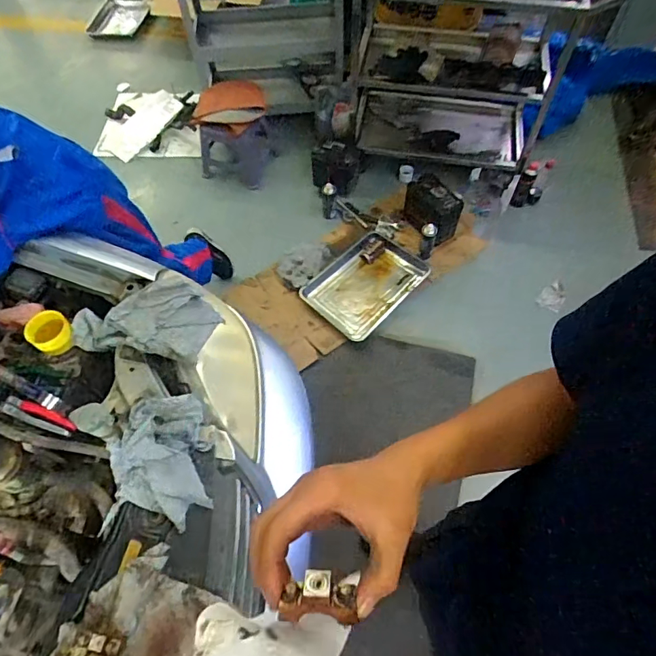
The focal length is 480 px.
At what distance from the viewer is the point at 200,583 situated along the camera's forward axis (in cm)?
73.5

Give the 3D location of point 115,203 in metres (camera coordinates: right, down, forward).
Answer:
(-0.513, -0.300, 1.146)

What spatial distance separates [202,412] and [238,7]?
1848 mm

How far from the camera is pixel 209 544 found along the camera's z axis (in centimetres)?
76.5

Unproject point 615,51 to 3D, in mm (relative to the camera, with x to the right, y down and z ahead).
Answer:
(1041, -1002, 1721)

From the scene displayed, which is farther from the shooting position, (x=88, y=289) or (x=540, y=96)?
(x=540, y=96)

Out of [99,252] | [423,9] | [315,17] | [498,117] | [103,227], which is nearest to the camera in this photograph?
[99,252]

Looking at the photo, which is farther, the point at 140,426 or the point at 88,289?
the point at 88,289

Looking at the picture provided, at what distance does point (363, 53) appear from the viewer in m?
1.805

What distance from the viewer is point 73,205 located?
1.023 m

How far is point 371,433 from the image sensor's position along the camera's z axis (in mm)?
1802

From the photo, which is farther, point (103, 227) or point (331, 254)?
point (331, 254)

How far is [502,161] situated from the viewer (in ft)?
6.227

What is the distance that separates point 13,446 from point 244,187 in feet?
6.364

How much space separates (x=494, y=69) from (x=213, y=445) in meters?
1.468

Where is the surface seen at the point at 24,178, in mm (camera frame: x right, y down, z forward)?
(-590, -291, 925)

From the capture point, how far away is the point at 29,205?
3.064 feet

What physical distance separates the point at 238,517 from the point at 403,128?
5.411 ft

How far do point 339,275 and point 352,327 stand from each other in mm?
238

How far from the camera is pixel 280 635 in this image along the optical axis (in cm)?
35.0

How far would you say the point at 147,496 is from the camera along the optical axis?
2.500 feet

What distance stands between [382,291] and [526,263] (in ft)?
2.011

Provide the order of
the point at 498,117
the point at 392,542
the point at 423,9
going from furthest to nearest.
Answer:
1. the point at 498,117
2. the point at 423,9
3. the point at 392,542
